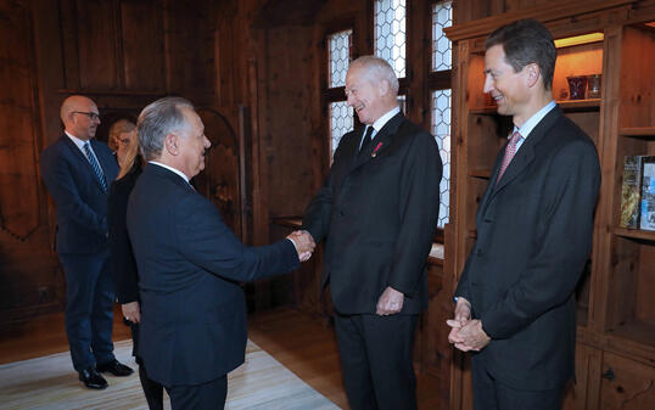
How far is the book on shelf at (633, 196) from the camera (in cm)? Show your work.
Endpoints: (633, 155), (628, 228)
Physical span ≈ 29.7 cm
Span in the image = √((633 - 628)² + (228 - 155)²) = 73 px
Focal length ≈ 520 px
Distance from the camera = focal length · physical span / span in the image = 520 · 29.7 / 73 = 211.6 cm
